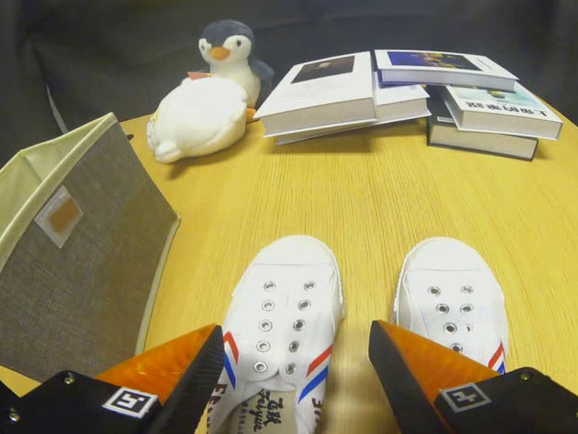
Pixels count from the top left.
Prompt: Find the depth of the grey fabric storage box located at column 69, row 265.
[A] 6.9 in
[B] 4.4 in
[C] 10.9 in
Response: [A]

Prompt: The white plush toy located at column 198, row 119 is how far from the camera?
[A] 16.0 in
[B] 4.2 in
[C] 10.3 in
[D] 6.6 in
Response: [A]

Prompt: Estimate the distance from the camera to the penguin plush located at column 232, row 54.
[A] 17.5 in
[B] 32.8 in
Response: [A]

Prompt: Please tell me the depth of the spot at column 134, row 106 as seen from the camera.
[A] 31.1 in
[B] 17.1 in
Response: [A]

